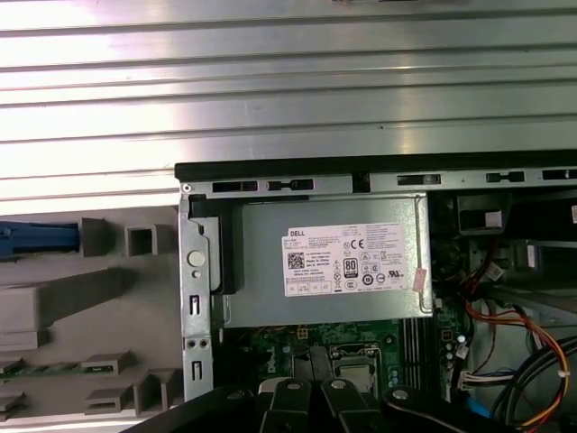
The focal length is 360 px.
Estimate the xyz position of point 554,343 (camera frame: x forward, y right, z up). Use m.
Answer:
(0.288, 0.217, -0.100)

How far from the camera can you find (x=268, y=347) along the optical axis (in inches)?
14.12

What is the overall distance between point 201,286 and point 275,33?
30.5cm

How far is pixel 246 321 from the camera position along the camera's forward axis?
0.221 m

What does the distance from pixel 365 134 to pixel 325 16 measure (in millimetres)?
138

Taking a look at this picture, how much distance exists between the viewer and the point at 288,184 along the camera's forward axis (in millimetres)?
214

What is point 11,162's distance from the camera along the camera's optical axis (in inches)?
14.88

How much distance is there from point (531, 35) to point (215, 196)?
41.0cm

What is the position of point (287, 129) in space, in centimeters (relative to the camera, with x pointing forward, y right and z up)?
(38.6, -0.2, 9.9)

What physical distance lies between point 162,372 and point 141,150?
0.768 ft

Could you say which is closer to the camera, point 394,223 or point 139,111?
point 394,223

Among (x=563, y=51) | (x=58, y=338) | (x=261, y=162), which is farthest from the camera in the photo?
(x=563, y=51)

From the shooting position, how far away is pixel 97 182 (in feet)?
1.244

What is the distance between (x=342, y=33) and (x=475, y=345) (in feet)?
1.174

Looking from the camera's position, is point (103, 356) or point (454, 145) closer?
point (103, 356)

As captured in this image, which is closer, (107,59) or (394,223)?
(394,223)

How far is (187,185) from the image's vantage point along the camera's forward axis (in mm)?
213

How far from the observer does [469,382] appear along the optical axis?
1.108ft

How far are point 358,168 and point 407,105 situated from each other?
0.218 m

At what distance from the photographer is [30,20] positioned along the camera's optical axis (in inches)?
15.06

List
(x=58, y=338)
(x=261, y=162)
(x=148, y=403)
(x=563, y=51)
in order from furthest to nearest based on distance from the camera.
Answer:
(x=563, y=51) > (x=58, y=338) > (x=148, y=403) > (x=261, y=162)

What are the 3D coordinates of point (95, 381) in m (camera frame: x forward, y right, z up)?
(0.365, -0.201, -0.166)

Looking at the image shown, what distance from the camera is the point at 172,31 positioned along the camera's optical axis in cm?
38.6
